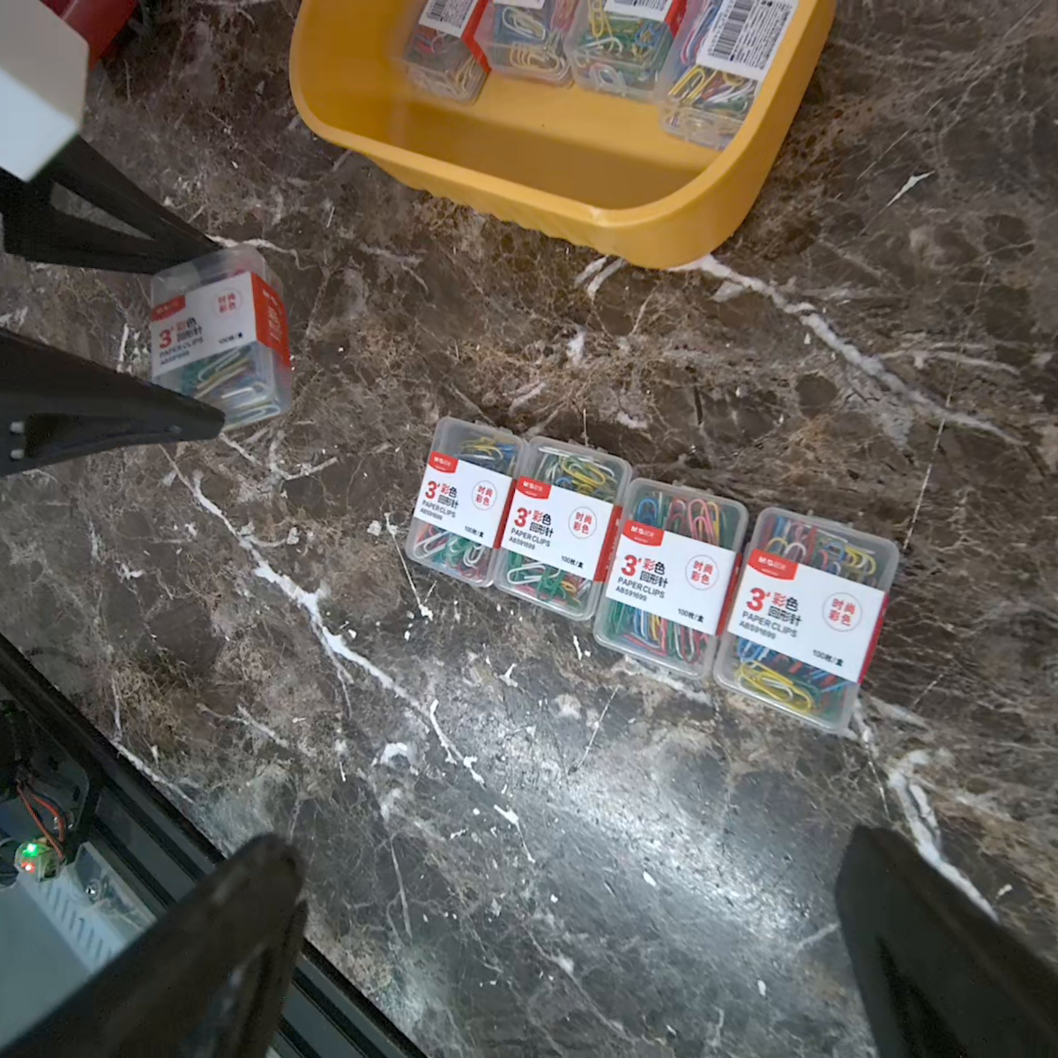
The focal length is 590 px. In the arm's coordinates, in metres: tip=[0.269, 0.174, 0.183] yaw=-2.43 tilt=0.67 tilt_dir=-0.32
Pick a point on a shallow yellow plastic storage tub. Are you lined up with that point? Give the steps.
Shallow yellow plastic storage tub: at (558, 160)
Going straight down, the gripper lands at: (728, 693)
Offset right in the image: about -0.077 m
Offset up in the image: about 0.243 m
Image right, in the arm's axes = (cos(yaw), sin(yaw)) = (cos(-2.43), sin(-2.43)) = (-0.757, -0.653)
Image up, in the arm's axes = (-sin(yaw), cos(yaw)) = (0.653, -0.757)
Move = offset right * image right + offset up * image up = -0.077 * (-0.757, -0.653) + 0.243 * (0.653, -0.757) = (0.217, -0.134) m
Goal = tip + move = (0.269, 0.174) + (0.217, -0.134) = (0.486, 0.040) m
Distance to move = sqrt(0.217^2 + (-0.134)^2) = 0.255 m
Lined up (within 0.02 m)? 0.255 >= 0.02, so no
